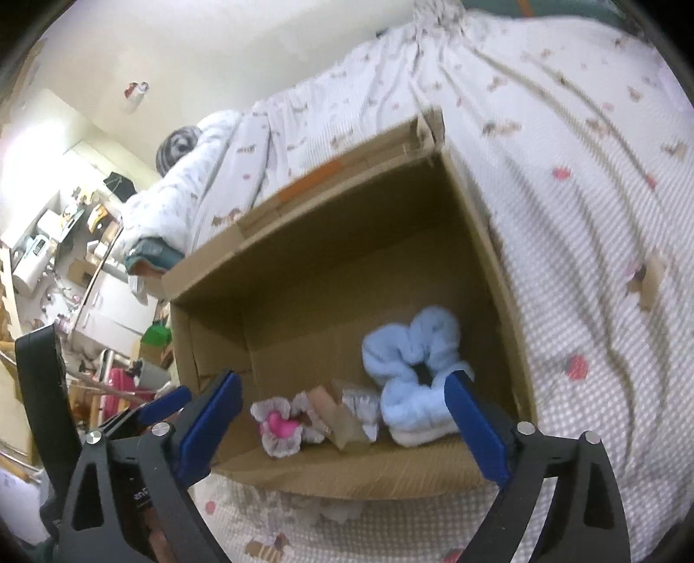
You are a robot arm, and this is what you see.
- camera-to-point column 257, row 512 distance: 23.5 cm
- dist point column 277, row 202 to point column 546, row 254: 33.5 cm
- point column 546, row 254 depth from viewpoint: 19.4 cm
